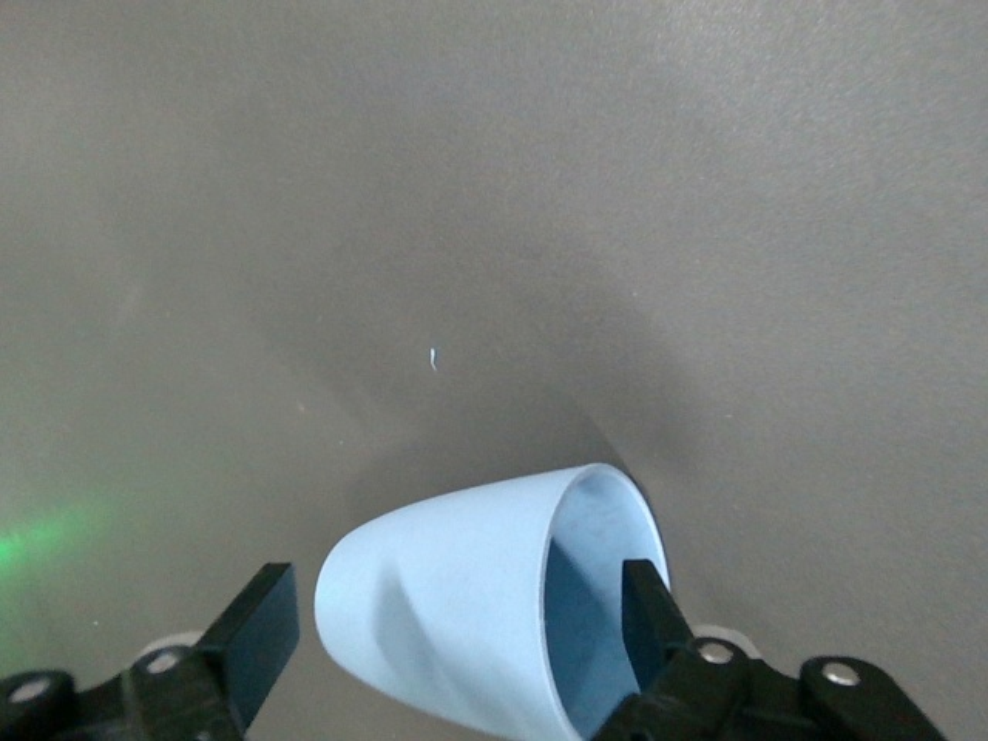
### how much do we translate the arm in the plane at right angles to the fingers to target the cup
Go 3 millimeters to the right and 6 millimeters up.

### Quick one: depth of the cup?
151 millimeters from the camera.

